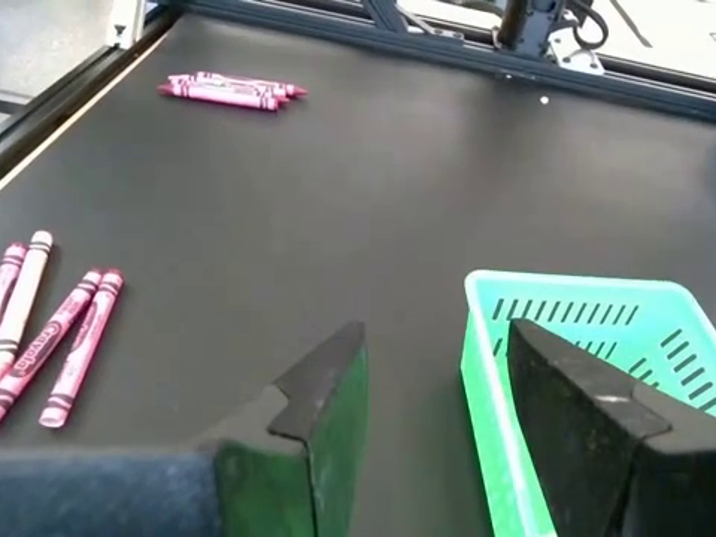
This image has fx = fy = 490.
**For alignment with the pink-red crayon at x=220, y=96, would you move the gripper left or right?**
Left

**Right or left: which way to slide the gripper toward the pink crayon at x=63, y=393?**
Left

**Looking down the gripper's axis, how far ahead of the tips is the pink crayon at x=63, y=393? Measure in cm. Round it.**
7cm

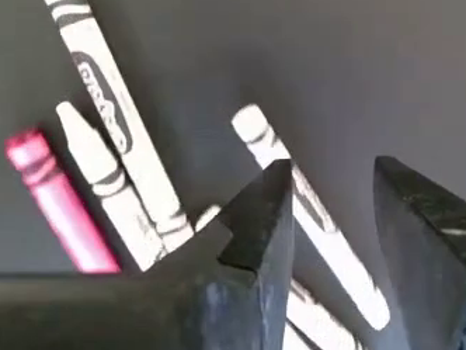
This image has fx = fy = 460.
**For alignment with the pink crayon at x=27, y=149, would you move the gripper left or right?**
Left

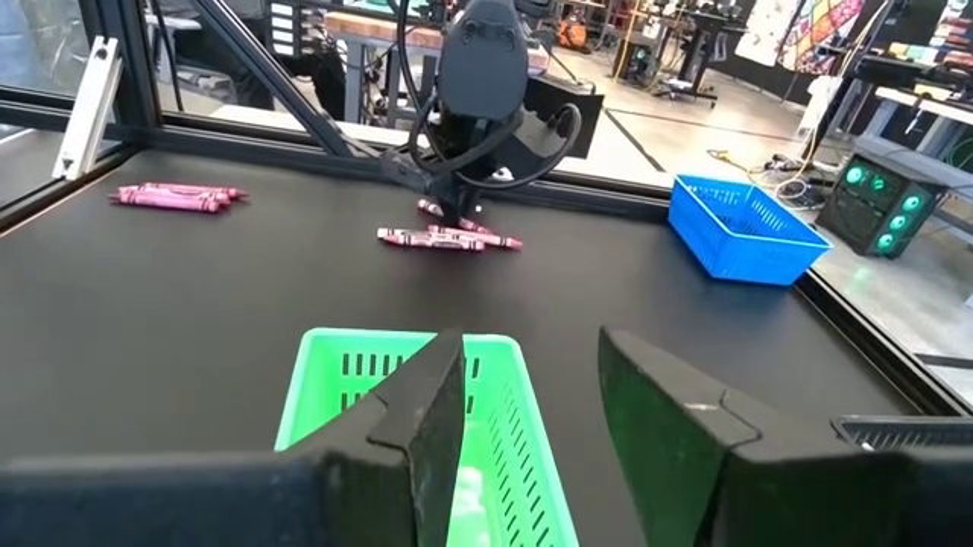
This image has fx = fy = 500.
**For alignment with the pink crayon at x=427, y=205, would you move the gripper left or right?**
Left

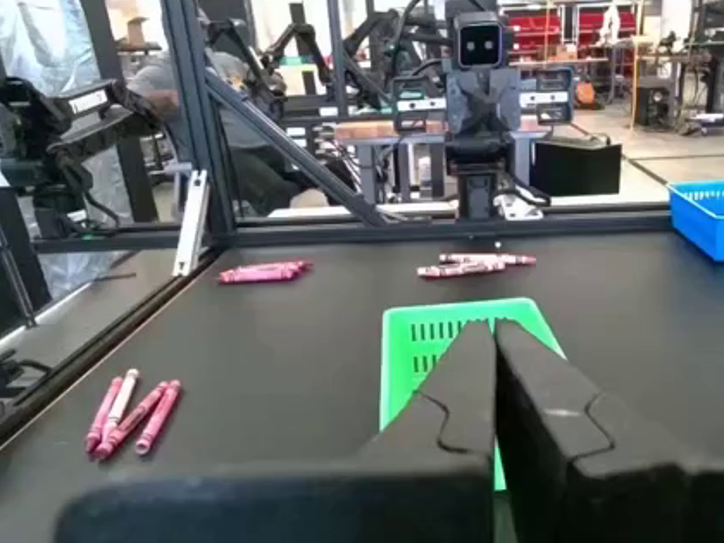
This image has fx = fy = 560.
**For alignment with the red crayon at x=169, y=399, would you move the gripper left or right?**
Left

